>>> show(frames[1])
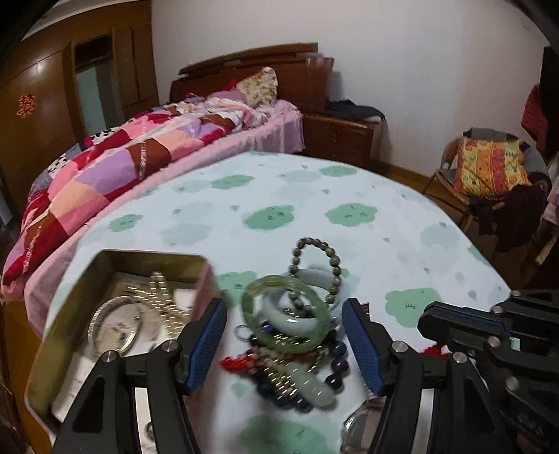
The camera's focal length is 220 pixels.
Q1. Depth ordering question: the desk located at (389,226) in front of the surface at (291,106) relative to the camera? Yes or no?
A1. Yes.

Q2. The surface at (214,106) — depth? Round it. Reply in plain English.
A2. It's roughly 128 centimeters from the lens.

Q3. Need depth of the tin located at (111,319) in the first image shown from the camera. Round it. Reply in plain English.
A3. The depth is 16 centimeters.

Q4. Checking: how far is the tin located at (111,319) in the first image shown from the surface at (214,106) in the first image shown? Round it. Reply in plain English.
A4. Around 146 centimeters, point to point.

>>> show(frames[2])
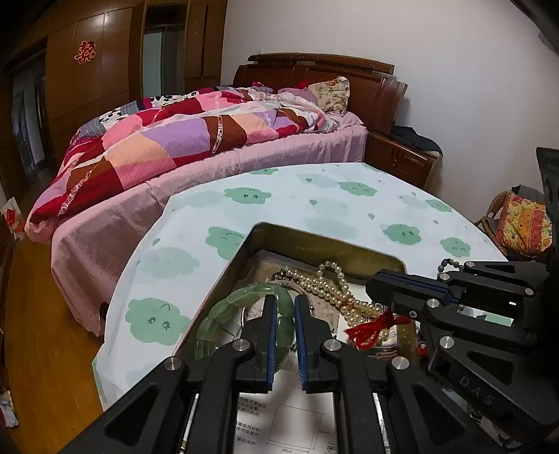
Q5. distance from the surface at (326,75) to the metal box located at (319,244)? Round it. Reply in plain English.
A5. Around 198 centimeters, point to point.

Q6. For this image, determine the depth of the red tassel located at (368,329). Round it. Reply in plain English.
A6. It's 14 centimeters away.

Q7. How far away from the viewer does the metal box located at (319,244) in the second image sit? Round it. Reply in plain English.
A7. Roughly 21 centimeters.

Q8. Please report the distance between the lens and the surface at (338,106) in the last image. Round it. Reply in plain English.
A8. It's 147 centimeters away.

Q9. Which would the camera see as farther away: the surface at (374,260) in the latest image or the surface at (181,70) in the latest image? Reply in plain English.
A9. My answer is the surface at (181,70) in the latest image.

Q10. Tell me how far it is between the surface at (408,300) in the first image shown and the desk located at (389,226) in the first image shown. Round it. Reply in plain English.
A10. Best guess: 11 centimeters.

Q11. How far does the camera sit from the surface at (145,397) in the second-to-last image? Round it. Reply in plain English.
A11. Maybe 11 centimeters.

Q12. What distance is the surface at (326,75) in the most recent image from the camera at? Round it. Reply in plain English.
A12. The depth is 160 centimeters.

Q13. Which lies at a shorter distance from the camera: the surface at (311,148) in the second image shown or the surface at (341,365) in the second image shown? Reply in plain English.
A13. The surface at (341,365) in the second image shown is closest.

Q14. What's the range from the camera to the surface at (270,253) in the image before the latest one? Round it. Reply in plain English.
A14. Estimated at 24 centimeters.

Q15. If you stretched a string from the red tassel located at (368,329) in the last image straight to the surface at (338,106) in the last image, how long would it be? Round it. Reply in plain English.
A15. That's roughly 170 centimeters.

